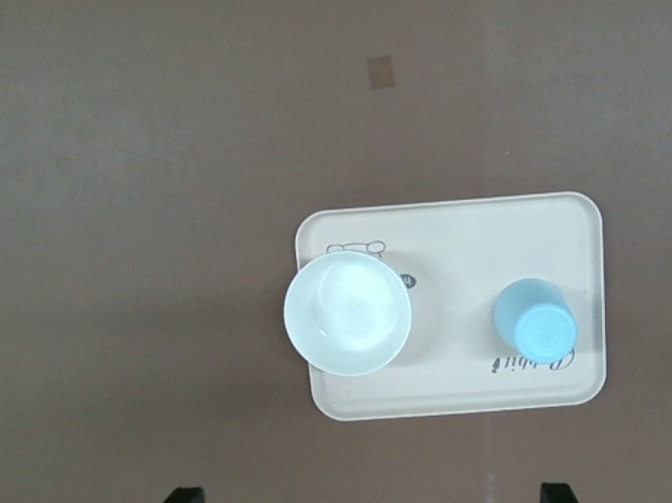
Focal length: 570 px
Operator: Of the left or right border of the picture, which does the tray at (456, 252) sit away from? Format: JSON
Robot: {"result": "left"}
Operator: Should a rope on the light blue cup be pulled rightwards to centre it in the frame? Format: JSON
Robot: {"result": "no"}
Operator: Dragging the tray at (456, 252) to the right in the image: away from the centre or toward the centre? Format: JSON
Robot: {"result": "away from the centre"}
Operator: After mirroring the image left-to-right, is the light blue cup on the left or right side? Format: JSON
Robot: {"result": "left"}
